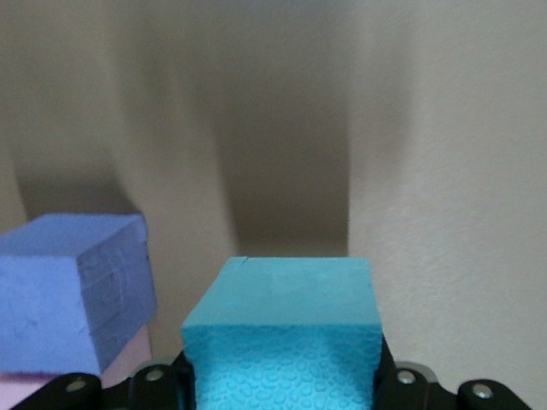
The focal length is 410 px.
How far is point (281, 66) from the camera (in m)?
0.202
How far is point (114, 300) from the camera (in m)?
0.206
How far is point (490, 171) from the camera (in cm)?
20.8
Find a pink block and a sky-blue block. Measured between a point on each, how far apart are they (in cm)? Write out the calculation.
Pink block: at (1, 391), depth ≈ 19.9 cm
Sky-blue block: at (284, 335), depth ≈ 11.7 cm
Difference across the image ≈ 15.5 cm
Depth difference = 19.9 - 11.7 = 8.2 cm
Total distance = √(difference across the image² + depth difference²) = √(15.5² + 8.2²) = 17.5 cm
